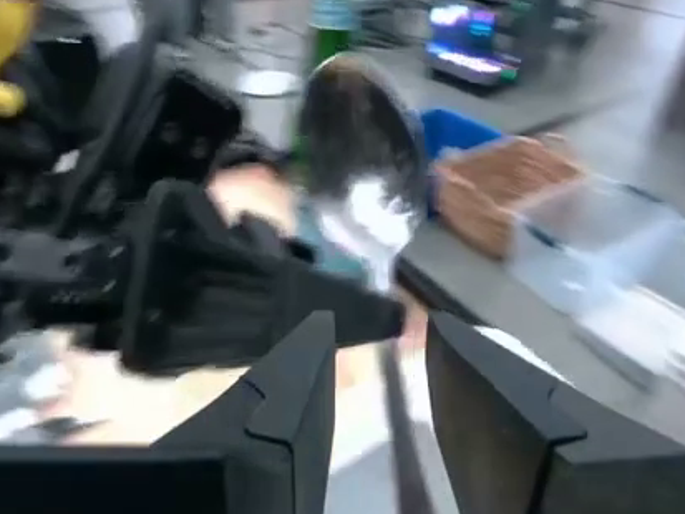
Question: By what amount is the spot at <511, 0> deeper than the spot at <173, 309>? Reply in plain English.
Answer: 2.81 m, approximately.

Question: Can you tell if the spot at <642, 300> is more than 3 m away from the camera? Write 1 for yes and 0 for no.
Answer: 0

Question: Check whether the distance from the camera to the spot at <617, 168> exceeds 0.9 m. Write 1 for yes and 0 for no.
Answer: 1

Question: closest to cam between the spot at <518, 111> and the spot at <674, 33>? Reply in plain English.
Answer: Should be the spot at <518, 111>.

Question: How far off is the spot at <505, 111> from whoever took this picture? Reply in plain English.
Answer: Looks like 2.78 m.

Question: Using depth, how far is the spot at <674, 33> from the spot at <173, 309>? Reply in plain English.
Answer: I'd say 4.38 m.

Question: What is the direct line distance between the spot at <642, 300> and the spot at <505, 111>? Reply in plain English.
Answer: About 1.50 m.

